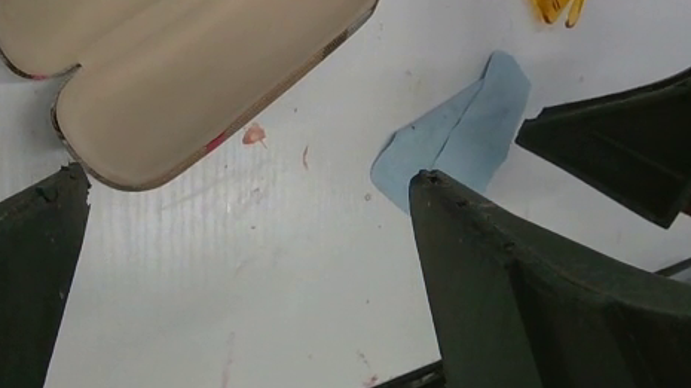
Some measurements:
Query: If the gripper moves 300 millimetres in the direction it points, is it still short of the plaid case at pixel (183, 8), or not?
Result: No
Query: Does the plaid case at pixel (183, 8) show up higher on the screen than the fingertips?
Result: Yes
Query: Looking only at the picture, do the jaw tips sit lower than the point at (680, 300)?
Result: No
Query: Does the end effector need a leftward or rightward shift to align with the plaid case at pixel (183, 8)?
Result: Left
